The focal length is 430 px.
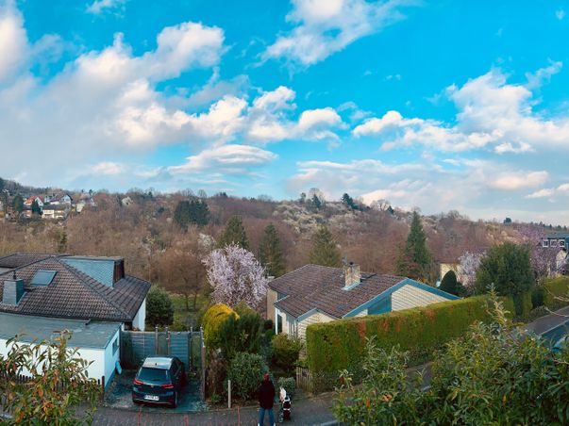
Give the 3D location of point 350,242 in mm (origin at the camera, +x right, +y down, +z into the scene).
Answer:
(9441, 4359, 62621)

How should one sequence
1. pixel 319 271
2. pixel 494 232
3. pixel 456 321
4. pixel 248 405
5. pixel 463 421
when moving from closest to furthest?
pixel 463 421 < pixel 248 405 < pixel 456 321 < pixel 319 271 < pixel 494 232

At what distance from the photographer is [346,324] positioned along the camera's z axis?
15241 mm

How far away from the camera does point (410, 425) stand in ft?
19.3

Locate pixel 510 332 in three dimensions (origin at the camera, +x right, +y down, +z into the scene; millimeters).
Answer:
(3415, 1815, 6702)

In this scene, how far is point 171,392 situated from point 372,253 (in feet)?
126

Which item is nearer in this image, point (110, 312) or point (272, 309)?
point (110, 312)

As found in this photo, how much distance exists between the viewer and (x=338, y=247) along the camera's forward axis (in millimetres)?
50941

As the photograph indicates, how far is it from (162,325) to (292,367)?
37.9 ft

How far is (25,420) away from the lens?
3.78 metres

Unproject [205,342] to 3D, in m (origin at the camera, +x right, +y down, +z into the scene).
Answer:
(-2.97, 4.83, 15.63)

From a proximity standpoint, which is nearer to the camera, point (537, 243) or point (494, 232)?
point (537, 243)

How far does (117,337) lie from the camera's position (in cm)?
1561

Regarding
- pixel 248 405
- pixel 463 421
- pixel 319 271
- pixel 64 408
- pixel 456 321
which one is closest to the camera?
pixel 64 408

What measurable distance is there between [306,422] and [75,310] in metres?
10.7

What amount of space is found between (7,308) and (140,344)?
259 inches

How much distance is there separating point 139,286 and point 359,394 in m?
20.9

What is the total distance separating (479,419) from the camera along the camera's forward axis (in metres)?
5.16

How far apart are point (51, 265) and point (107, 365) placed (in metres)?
8.78

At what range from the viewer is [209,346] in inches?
600

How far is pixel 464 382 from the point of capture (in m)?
5.60

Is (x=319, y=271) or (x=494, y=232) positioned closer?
(x=319, y=271)

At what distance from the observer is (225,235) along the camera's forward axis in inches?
1604
